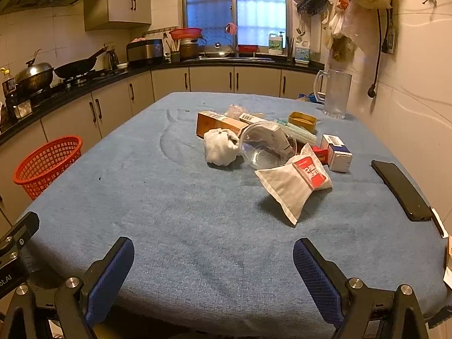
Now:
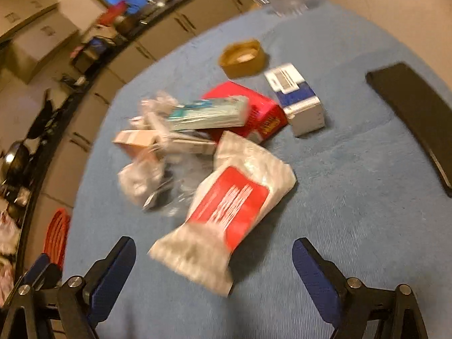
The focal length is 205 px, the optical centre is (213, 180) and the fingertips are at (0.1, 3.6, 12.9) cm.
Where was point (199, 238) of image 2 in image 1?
[298, 174]
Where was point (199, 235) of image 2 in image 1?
[298, 173]
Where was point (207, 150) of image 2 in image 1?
[284, 150]
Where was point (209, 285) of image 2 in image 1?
[285, 212]
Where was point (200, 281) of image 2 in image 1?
[282, 207]
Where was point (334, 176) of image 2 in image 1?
[351, 192]
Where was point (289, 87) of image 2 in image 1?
[336, 144]
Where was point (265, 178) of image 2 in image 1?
[323, 173]
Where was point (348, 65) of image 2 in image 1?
[363, 155]
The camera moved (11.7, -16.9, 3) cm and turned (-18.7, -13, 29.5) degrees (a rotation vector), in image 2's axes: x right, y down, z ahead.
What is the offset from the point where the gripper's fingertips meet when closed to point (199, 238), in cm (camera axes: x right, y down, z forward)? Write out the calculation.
Match in image 1: (298, 174)
Lens distortion: small
Corrected for the turn = (298, 174) rotated by (18.7, 13, -29.5) degrees = (333, 34)
Parallax in y = 34 - 238 = -204 px
Pixels from centre = 34 - 180 = -146 px
Depth = (focal length * move down - pixels from centre * move ahead) / parallax = (205 * (-16.9) - (-146) * 3) / (-204) = (-3464.5 - (-438)) / (-204) = -3026.5 / (-204) = 14.8 cm
Right of the camera = (x - centre x) * depth / focal length = (199 - 213) * 14.8 / 205 = -1.0 cm
Down from the camera = (y - centre y) * depth / focal length = (238 - 180) * 14.8 / 205 = 4.2 cm
Offset = (right, down, depth) - fingertips = (-1.0, 4.2, 14.8) - (0.1, 3.6, 12.9) = (-1.1, 0.6, 1.9) cm
Between the fingers? no
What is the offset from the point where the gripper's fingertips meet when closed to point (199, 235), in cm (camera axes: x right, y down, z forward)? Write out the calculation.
Match in image 1: (298, 173)
Lens distortion: small
Corrected for the turn = (298, 173) rotated by (18.7, 13, -29.5) degrees = (333, 32)
Parallax in y = 32 - 235 = -203 px
Pixels from centre = 32 - 180 = -148 px
Depth = (focal length * move down - pixels from centre * move ahead) / parallax = (205 * (-16.9) - (-148) * 3) / (-203) = (-3464.5 - (-444)) / (-203) = -3020.5 / (-203) = 14.9 cm
Right of the camera = (x - centre x) * depth / focal length = (199 - 213) * 14.9 / 205 = -1.0 cm
Down from the camera = (y - centre y) * depth / focal length = (235 - 180) * 14.9 / 205 = 4.0 cm
Offset = (right, down, depth) - fingertips = (-1.0, 4.0, 14.9) - (0.1, 3.6, 12.9) = (-1.1, 0.4, 2.0) cm
Between the fingers? no
